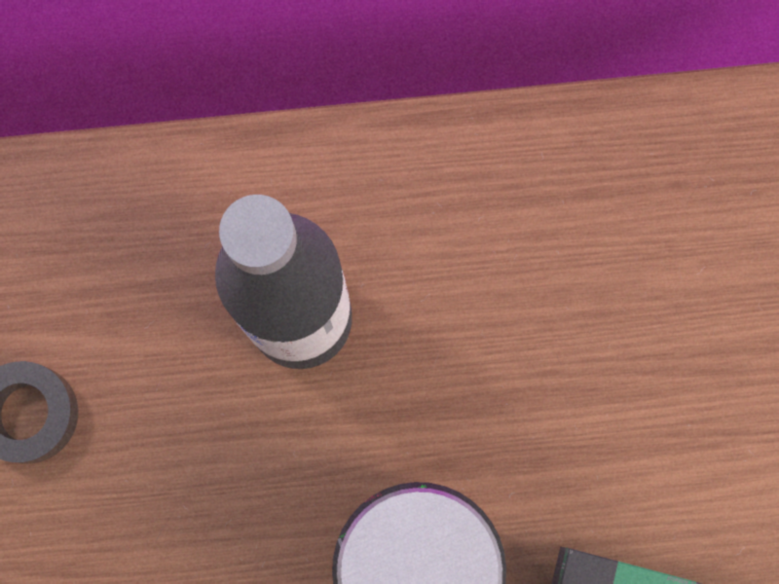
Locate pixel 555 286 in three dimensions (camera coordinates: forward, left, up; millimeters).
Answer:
(756, -96, 3)

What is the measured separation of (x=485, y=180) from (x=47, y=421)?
28.6 cm

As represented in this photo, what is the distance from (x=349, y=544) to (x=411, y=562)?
0.03 meters

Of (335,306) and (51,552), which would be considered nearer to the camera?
(335,306)

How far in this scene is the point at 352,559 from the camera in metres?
0.60

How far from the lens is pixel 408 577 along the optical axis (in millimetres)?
602

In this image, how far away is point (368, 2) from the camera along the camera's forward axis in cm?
90.2

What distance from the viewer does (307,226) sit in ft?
1.99

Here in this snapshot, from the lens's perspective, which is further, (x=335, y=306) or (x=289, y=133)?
(x=289, y=133)

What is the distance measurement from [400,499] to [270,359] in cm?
16.8

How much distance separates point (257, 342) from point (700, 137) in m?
0.30

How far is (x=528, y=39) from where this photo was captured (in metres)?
1.00

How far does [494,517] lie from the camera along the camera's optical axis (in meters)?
0.73

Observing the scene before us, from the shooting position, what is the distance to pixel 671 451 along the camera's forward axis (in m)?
0.74

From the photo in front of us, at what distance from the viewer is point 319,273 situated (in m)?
0.59

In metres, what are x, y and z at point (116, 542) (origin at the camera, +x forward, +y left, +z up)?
(0.733, 0.154, -0.141)

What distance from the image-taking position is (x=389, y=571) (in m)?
0.60

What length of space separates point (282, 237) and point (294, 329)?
9.3 centimetres

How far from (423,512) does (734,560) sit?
0.22 m

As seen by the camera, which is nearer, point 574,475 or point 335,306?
point 335,306

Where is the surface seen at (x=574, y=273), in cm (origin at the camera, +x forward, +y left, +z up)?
(75.7, -10.7, 1.0)
